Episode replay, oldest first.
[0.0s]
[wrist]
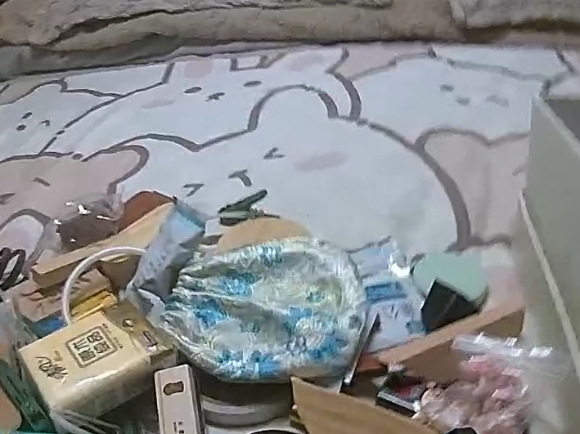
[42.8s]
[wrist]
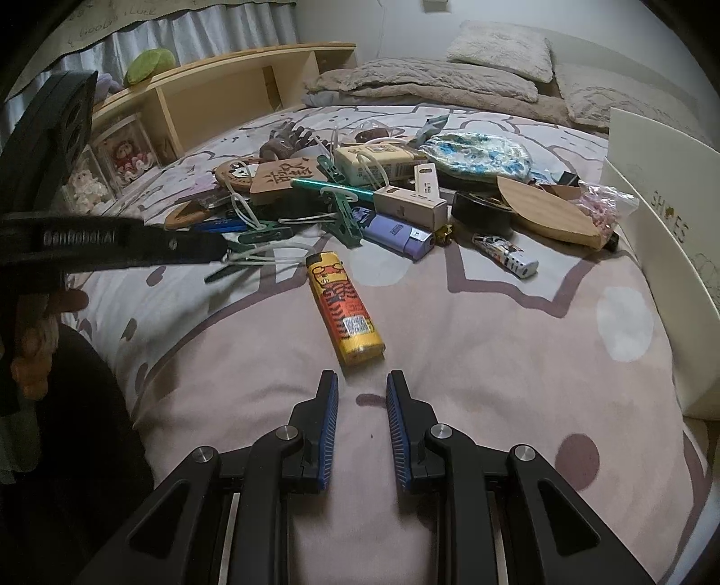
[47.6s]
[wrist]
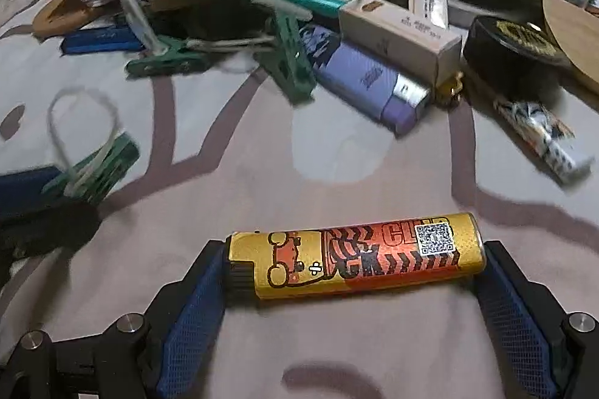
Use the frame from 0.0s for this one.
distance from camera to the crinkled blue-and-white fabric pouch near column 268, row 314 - 0.261 metres
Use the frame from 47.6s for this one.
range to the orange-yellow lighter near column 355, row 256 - 0.103 metres
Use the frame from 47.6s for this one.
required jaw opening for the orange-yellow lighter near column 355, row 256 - 0.020 metres
